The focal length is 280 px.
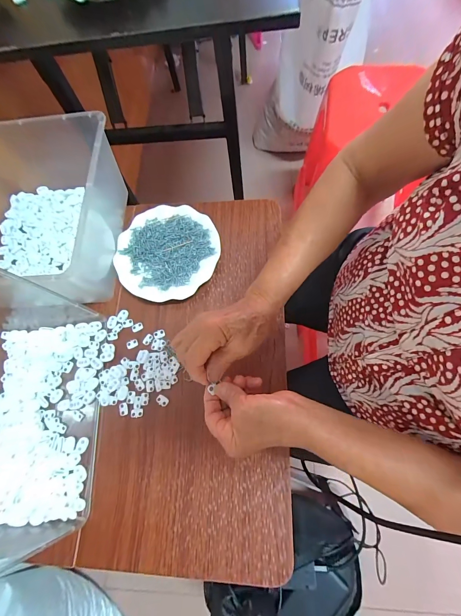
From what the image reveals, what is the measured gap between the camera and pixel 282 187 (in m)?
1.297

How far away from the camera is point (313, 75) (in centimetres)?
85.7

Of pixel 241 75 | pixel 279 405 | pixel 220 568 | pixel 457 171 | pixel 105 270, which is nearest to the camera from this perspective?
pixel 457 171

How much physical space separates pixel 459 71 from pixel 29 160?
2.379ft

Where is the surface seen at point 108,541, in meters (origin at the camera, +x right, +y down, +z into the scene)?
(-0.167, 0.318, 0.387)

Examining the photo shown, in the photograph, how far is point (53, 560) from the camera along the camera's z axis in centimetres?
38.0

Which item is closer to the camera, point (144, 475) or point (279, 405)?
point (279, 405)

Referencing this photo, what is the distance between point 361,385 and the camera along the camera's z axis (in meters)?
0.330

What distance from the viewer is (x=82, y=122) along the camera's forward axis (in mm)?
482

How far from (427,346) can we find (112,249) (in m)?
0.492

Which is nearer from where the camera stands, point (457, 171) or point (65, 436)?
point (457, 171)

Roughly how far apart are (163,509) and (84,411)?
18.4cm

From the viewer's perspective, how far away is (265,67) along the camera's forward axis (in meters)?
1.402

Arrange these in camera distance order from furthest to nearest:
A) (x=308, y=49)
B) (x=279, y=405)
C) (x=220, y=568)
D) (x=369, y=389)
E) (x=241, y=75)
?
(x=241, y=75)
(x=308, y=49)
(x=220, y=568)
(x=369, y=389)
(x=279, y=405)

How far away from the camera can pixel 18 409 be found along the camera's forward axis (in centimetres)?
43.5

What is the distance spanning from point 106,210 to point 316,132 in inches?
25.71

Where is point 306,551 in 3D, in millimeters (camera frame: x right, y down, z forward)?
(132, 420, 490)

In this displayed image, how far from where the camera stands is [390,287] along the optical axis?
0.274 m

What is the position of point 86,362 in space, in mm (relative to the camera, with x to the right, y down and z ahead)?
(-232, 88, 458)

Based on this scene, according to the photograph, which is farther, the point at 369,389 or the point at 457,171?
the point at 369,389

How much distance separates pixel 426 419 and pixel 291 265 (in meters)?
0.198

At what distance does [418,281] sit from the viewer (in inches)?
8.96

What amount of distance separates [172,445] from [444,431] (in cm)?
33.6
